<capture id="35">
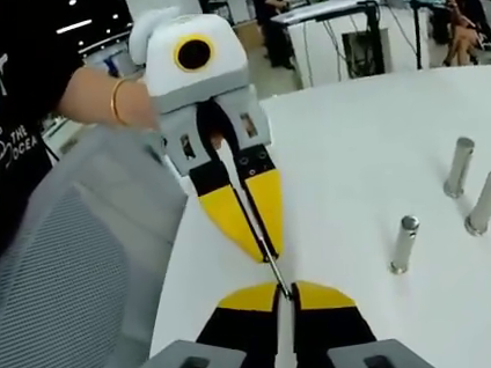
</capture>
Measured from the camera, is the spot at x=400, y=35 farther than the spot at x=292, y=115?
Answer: Yep
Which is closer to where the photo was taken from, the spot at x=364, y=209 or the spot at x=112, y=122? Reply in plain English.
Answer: When the spot at x=364, y=209 and the spot at x=112, y=122 are compared by distance to the camera, the closer is the spot at x=364, y=209.
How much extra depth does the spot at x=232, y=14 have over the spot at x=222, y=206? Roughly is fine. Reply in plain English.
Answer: The difference in camera distance, the spot at x=232, y=14 minus the spot at x=222, y=206, is 378cm.
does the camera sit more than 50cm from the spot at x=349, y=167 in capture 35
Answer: Nope
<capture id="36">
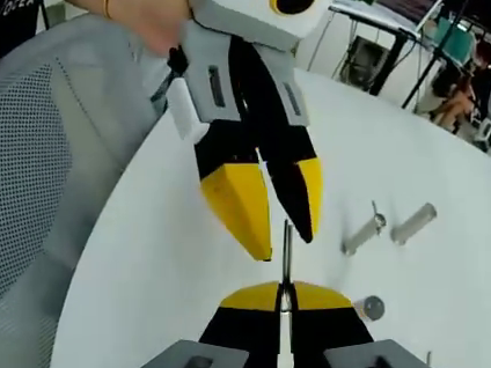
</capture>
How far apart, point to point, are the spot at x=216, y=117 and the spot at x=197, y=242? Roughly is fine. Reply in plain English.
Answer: The distance from the spot at x=216, y=117 to the spot at x=197, y=242 is 14cm.
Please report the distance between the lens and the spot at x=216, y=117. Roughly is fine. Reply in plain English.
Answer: From the viewpoint of this photo, the spot at x=216, y=117 is 11cm away.
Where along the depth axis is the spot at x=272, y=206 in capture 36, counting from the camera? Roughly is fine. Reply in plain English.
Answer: The spot at x=272, y=206 in capture 36 is at a depth of 25cm.
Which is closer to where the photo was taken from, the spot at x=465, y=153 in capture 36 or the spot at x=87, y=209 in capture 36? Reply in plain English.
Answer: Out of the spot at x=465, y=153 in capture 36 and the spot at x=87, y=209 in capture 36, closest to the camera is the spot at x=87, y=209 in capture 36.
